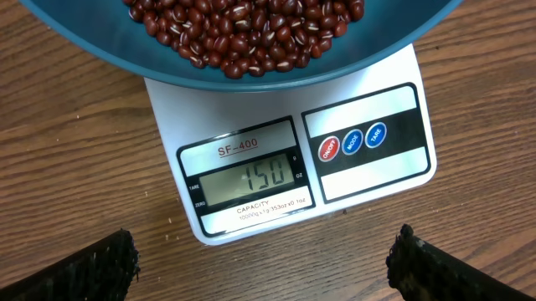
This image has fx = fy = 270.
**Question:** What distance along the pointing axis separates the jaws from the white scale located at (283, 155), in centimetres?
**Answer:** Still 6.9 centimetres.

